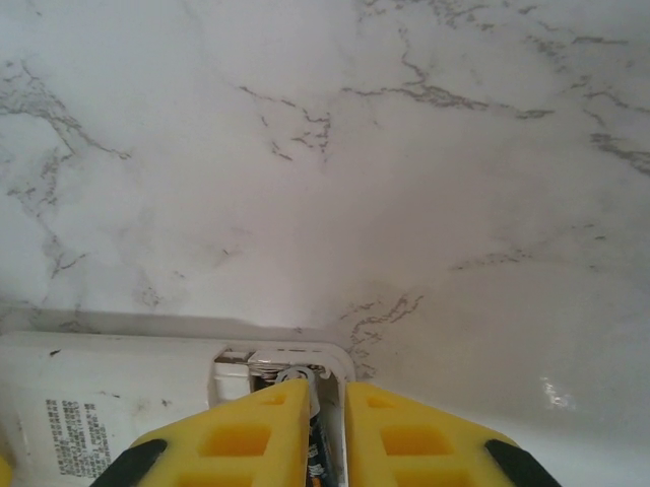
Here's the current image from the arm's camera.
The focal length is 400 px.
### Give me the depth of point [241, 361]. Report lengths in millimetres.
107 millimetres

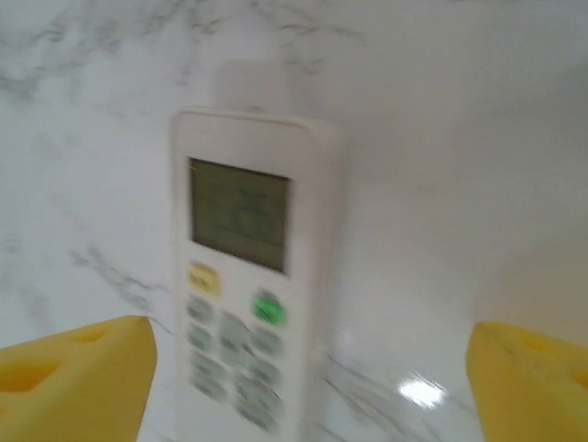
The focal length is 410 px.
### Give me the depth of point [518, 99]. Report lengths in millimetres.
85 millimetres

